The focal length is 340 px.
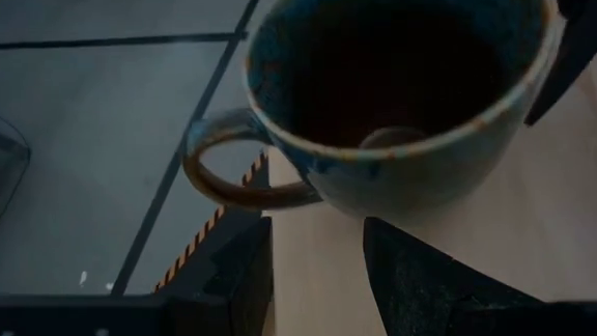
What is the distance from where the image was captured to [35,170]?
193.6 cm

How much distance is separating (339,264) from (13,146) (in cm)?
255.7

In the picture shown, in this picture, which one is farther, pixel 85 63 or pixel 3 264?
pixel 85 63

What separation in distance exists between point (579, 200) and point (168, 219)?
1515 millimetres

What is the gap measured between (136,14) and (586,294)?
9.524 feet

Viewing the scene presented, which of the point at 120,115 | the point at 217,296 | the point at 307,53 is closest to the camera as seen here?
the point at 217,296

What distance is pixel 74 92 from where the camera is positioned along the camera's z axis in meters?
2.20

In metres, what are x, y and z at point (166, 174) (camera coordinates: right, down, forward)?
(-0.639, 0.033, 1.609)

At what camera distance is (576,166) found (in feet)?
0.56

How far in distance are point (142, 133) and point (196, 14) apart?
0.93 metres

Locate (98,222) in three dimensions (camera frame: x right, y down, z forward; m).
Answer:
(-0.965, 0.264, 1.592)

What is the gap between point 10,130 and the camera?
7.168 ft

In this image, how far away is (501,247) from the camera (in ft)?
0.54

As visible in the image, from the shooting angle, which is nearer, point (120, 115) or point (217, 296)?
point (217, 296)

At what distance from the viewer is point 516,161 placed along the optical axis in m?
0.18

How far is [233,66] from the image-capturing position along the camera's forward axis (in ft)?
6.04

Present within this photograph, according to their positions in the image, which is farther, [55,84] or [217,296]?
[55,84]

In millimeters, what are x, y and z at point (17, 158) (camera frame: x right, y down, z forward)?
(-1752, -61, 2043)

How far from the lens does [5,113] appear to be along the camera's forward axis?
2.35 meters

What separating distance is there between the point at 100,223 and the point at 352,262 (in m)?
1.73

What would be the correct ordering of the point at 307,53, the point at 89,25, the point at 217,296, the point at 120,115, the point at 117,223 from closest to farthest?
the point at 217,296 → the point at 307,53 → the point at 117,223 → the point at 120,115 → the point at 89,25

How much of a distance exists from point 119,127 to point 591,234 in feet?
6.90

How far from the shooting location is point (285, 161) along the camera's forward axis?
0.23 m
